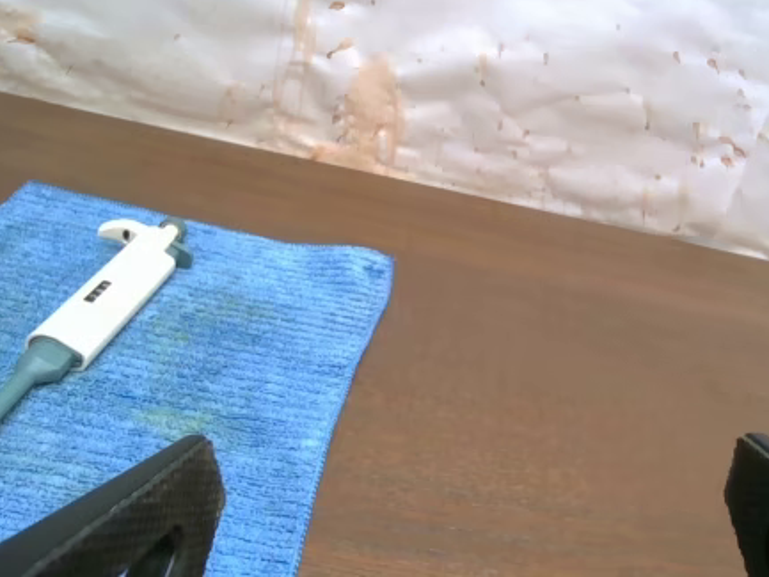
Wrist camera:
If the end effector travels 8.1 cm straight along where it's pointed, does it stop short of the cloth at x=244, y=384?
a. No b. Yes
b. Yes
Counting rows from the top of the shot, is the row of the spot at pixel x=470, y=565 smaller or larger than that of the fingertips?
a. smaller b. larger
b. larger
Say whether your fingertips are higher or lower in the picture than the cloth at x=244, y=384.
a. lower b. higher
a. lower
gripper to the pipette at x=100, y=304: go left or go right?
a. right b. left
b. left
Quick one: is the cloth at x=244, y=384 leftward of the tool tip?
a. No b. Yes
b. Yes
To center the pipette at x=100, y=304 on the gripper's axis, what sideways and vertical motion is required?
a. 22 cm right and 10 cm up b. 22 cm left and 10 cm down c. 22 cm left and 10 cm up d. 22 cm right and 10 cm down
b. 22 cm left and 10 cm down
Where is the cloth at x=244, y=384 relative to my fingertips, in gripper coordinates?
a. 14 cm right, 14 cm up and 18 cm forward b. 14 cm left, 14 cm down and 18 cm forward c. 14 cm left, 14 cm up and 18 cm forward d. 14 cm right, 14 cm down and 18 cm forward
b. 14 cm left, 14 cm down and 18 cm forward
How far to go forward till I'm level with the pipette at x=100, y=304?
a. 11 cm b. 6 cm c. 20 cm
c. 20 cm
